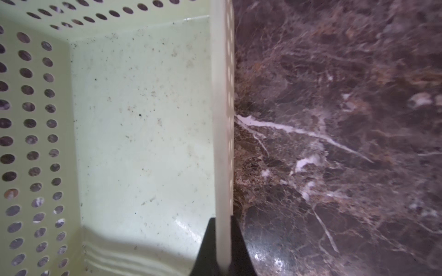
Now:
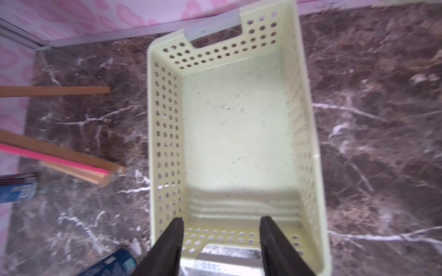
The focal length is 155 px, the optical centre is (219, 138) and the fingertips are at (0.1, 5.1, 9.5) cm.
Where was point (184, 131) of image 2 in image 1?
[76, 141]
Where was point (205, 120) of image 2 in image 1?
[104, 129]
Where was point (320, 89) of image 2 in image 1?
[284, 103]
